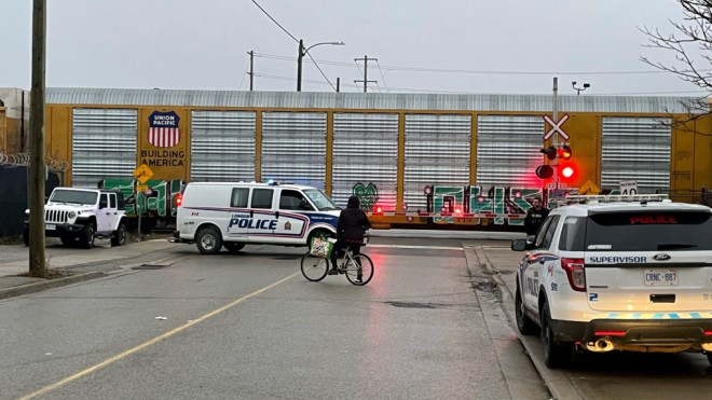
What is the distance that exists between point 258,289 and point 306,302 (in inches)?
75.8

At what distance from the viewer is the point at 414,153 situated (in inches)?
1103

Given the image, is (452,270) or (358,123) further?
(358,123)

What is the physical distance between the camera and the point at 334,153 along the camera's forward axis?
28.3m

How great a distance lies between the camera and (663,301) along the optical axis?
692 cm

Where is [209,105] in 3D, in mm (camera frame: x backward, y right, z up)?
(-28734, -5554, 3607)

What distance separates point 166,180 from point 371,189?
7.78 m

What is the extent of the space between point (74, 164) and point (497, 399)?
25.6 metres

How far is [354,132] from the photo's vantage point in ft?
92.8

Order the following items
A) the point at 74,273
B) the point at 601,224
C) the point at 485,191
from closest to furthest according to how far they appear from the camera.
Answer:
the point at 601,224 < the point at 74,273 < the point at 485,191

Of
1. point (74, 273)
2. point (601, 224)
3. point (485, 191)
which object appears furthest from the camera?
point (485, 191)

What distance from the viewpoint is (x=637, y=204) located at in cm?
751

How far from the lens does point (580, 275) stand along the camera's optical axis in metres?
7.05

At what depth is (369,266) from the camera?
15555mm

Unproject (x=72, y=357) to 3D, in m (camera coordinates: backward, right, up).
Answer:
(-7.91, -2.96, -1.65)

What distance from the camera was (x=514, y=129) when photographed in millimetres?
27750

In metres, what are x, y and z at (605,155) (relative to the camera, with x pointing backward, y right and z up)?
(-27.52, 9.09, 1.61)

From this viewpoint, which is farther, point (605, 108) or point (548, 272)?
point (605, 108)

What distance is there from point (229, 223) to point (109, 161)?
31.4 ft

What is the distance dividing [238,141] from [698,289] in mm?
23113

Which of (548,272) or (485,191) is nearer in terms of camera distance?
(548,272)

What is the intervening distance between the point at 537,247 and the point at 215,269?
1060 centimetres

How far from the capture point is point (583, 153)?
27.6 m
